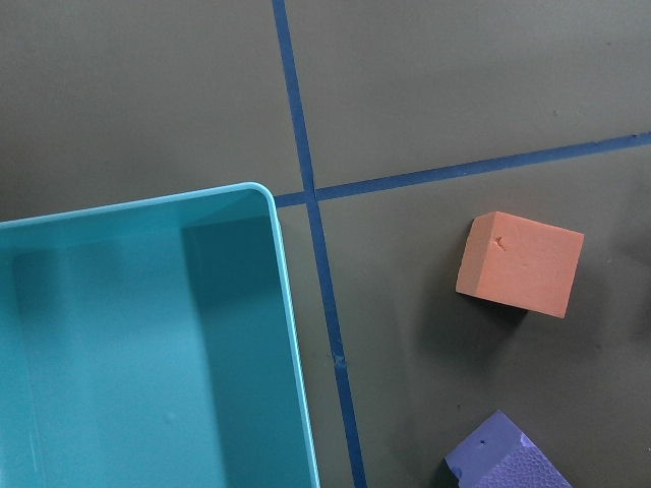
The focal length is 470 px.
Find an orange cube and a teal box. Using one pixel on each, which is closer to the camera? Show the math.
Orange cube: pixel (519, 263), depth ≈ 32.2 cm
Teal box: pixel (150, 366), depth ≈ 38.1 cm
Depths: 32.2 < 38.1
Answer: orange cube
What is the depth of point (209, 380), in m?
0.380
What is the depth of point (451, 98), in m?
0.382
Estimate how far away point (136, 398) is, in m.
0.380
